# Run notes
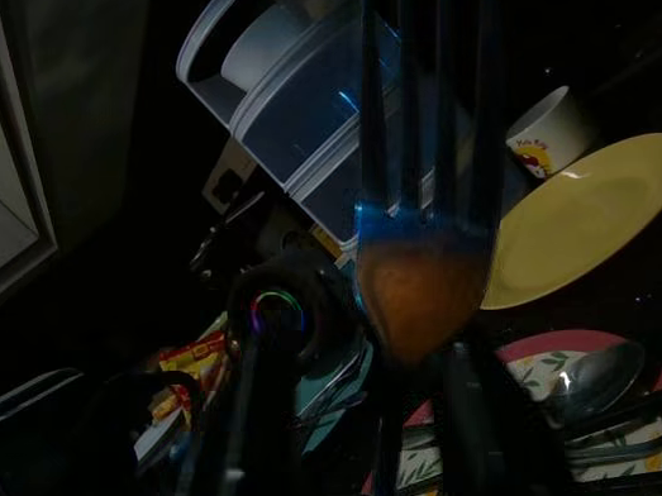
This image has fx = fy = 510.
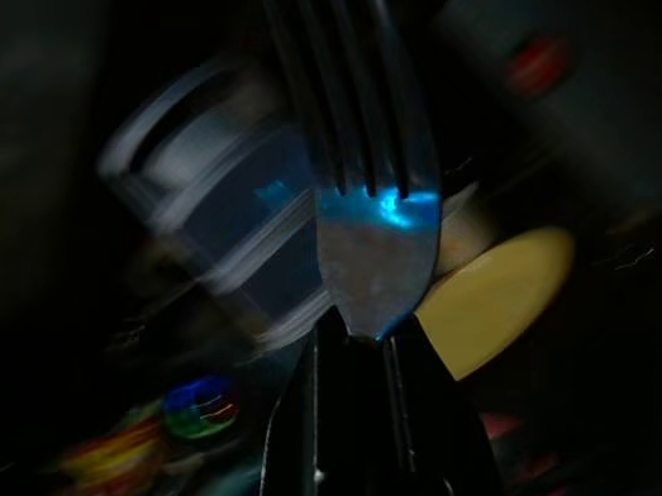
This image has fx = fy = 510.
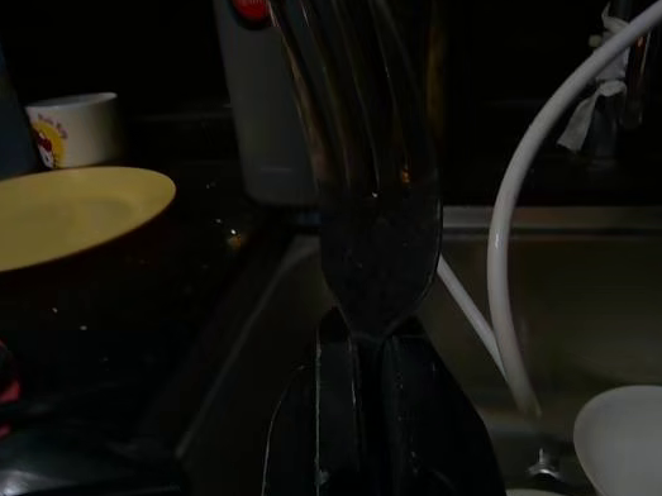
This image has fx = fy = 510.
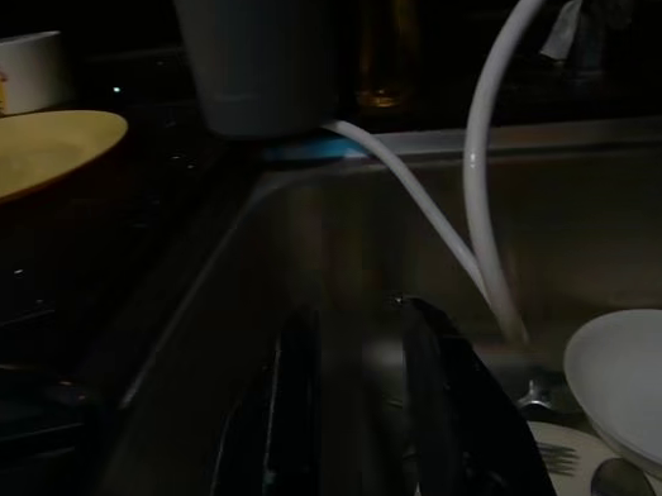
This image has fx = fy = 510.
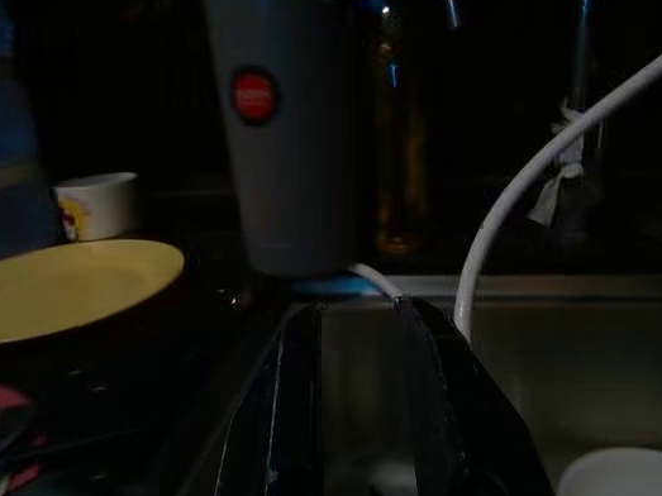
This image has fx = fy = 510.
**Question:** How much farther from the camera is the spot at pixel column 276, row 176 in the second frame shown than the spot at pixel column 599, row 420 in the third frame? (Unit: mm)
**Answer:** 216

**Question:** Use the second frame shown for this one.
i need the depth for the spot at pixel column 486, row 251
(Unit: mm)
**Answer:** 567

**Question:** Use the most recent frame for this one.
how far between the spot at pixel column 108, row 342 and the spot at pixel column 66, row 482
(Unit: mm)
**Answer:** 158

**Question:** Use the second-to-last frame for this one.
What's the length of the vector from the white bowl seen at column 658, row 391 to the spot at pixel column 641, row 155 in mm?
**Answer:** 161

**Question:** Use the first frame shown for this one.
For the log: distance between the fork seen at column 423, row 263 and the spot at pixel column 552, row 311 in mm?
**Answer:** 327

